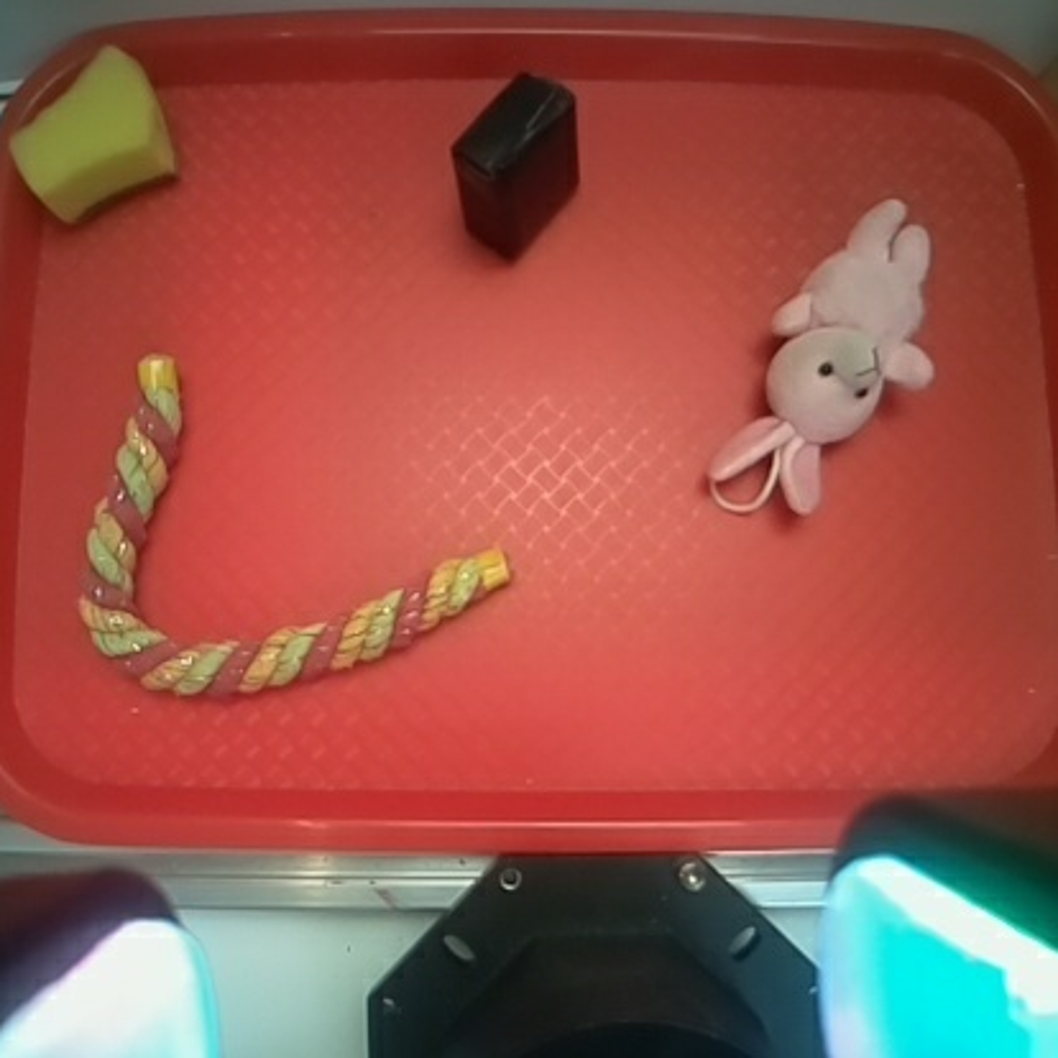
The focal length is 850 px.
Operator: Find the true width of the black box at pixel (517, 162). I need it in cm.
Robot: Close to 5.2 cm.
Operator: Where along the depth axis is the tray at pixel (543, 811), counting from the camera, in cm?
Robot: Close to 27.5 cm.
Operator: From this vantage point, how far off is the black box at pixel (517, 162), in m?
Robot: The depth is 0.254 m.
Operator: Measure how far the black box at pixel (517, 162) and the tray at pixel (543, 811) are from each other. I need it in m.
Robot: approx 0.204 m
